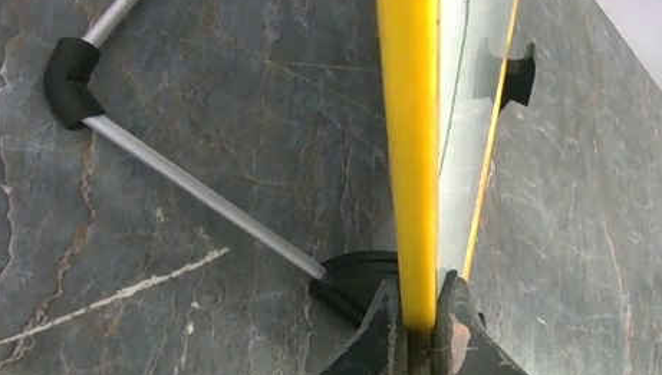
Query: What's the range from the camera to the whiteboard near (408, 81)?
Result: around 6.5 cm
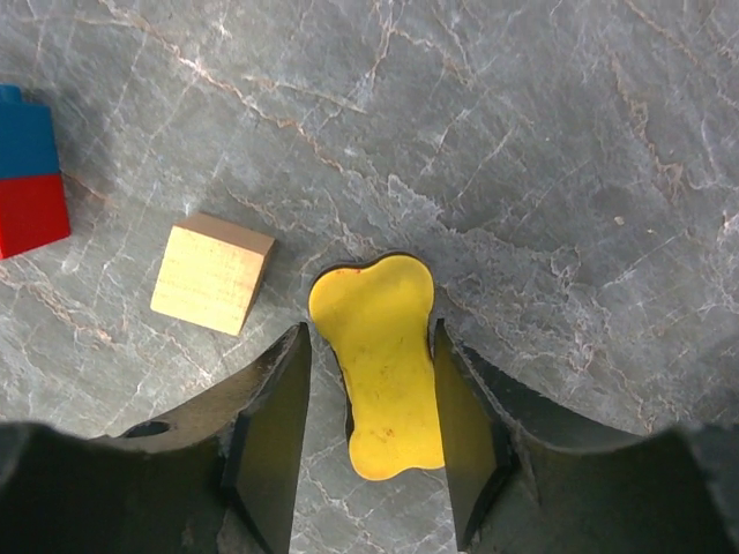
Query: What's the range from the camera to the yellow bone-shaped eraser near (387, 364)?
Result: around 14.7 cm
